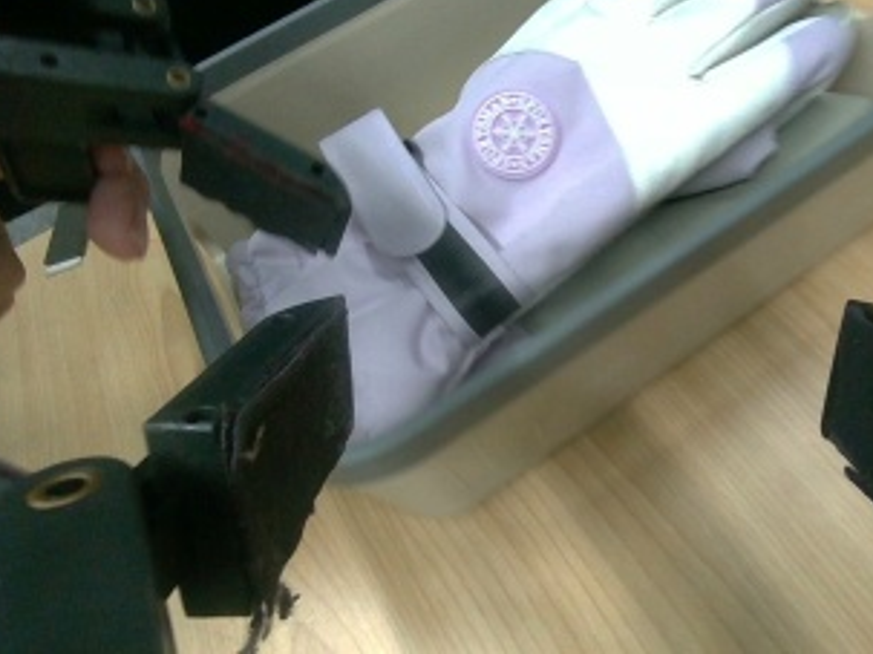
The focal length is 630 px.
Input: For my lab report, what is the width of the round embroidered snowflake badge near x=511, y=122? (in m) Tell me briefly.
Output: The true width of the round embroidered snowflake badge near x=511, y=122 is 0.028 m.
